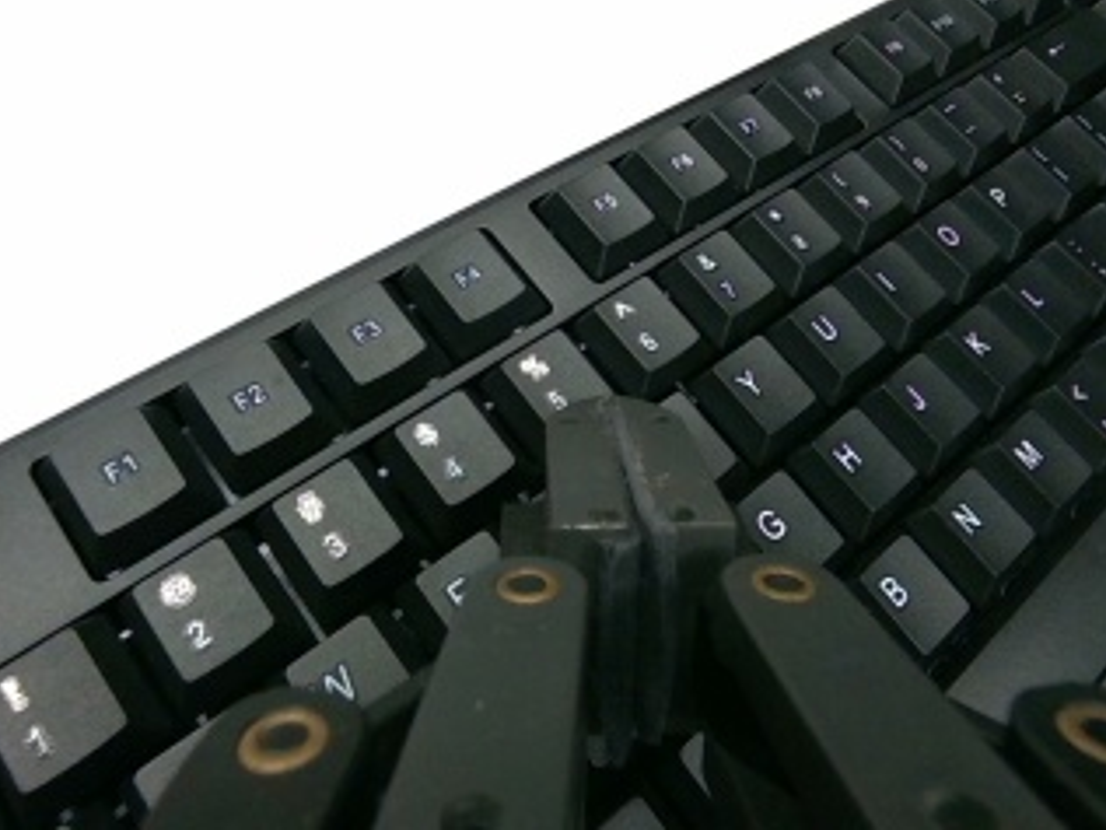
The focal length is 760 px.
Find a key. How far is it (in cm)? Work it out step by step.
Position in the image: (127, 485)
Endpoints: (89, 425), (160, 542)
Size in the image = √((160 - 89)² + (542 - 425)²) = 137 px
Physical size ≈ 1.8 cm
Depth = focal length · physical size / size in the image = 760 · 1.8 / 137 = 10.0 cm
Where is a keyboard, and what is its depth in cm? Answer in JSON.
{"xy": [915, 260], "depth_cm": 14.0}
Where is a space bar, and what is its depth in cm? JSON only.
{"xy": [1058, 642], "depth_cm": 11.5}
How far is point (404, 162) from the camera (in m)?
0.158
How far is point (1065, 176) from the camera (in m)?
0.157
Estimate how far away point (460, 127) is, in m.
0.164
